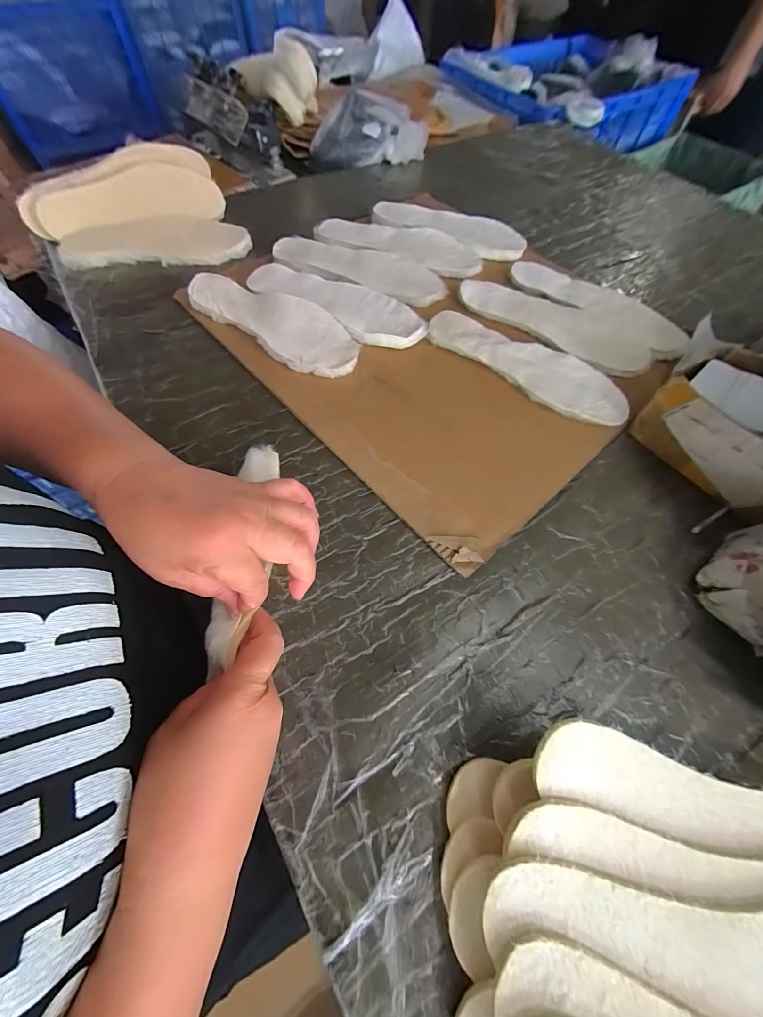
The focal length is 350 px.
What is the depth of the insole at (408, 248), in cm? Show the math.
Edge pixels: (323, 220), (482, 267)
Physical size ≈ 28.0 cm
Apparent size = sqrt((482 - 323)^2 + (267 - 220)^2) = 166 px
Distance from the camera = focal length * physical size / apparent size = 350 * 28.0 / 166 = 59.0 cm
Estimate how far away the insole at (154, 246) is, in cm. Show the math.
Edge pixels: (57, 248), (252, 241)
Physical size ≈ 32.3 cm
Apparent size = sqrt((252 - 57)^2 + (248 - 241)^2) = 195 px
Distance from the camera = focal length * physical size / apparent size = 350 * 32.3 / 195 = 58.0 cm
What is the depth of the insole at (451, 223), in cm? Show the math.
Edge pixels: (375, 204), (523, 254)
Physical size ≈ 27.9 cm
Apparent size = sqrt((523 - 375)^2 + (254 - 204)^2) = 156 px
Distance from the camera = focal length * physical size / apparent size = 350 * 27.9 / 156 = 62.6 cm
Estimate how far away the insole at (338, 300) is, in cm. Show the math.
Edge pixels: (261, 266), (420, 341)
Physical size ≈ 25.7 cm
Apparent size = sqrt((420 - 261)^2 + (341 - 266)^2) = 176 px
Distance from the camera = focal length * physical size / apparent size = 350 * 25.7 / 176 = 51.1 cm
